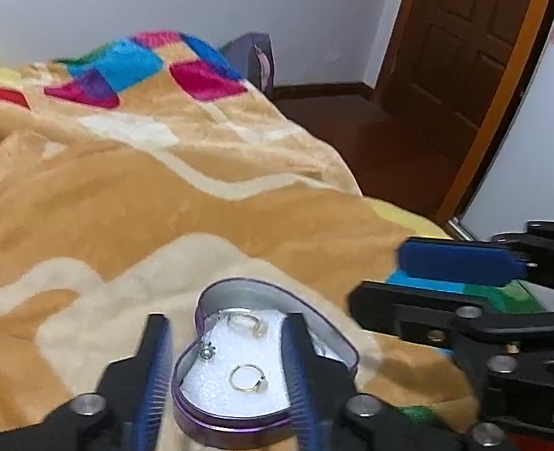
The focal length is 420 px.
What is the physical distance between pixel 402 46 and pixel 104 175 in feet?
6.667

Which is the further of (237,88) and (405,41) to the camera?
(405,41)

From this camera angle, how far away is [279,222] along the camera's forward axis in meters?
0.340

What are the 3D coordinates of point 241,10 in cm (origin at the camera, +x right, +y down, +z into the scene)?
(-12.4, -86.4, 151.3)

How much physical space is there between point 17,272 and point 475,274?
0.265 metres

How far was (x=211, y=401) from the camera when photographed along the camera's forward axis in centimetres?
19.5

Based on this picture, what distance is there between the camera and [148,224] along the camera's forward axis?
0.954ft

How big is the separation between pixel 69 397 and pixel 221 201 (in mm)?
193

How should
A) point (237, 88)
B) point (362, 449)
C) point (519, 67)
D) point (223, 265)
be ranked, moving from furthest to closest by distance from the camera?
point (519, 67), point (237, 88), point (223, 265), point (362, 449)

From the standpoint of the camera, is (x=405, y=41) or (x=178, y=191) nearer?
(x=178, y=191)

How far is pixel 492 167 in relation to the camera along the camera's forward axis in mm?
1159

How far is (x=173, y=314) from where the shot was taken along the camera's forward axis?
0.258 m

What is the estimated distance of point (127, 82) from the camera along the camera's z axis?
63.5cm

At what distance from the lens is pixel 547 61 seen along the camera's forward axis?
91.1 centimetres

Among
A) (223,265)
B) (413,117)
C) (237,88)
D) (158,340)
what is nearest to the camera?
(158,340)

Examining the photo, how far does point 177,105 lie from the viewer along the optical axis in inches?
24.84

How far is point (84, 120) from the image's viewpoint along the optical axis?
538 millimetres

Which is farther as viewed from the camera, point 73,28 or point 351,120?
point 351,120

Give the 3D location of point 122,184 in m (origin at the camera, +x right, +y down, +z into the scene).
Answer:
(-0.118, -0.031, 0.303)

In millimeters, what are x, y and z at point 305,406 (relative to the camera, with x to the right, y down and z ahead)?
(7, 39, 84)

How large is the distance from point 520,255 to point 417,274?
0.048 metres

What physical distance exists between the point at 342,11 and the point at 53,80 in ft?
5.253

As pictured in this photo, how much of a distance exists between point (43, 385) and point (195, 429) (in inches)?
3.47
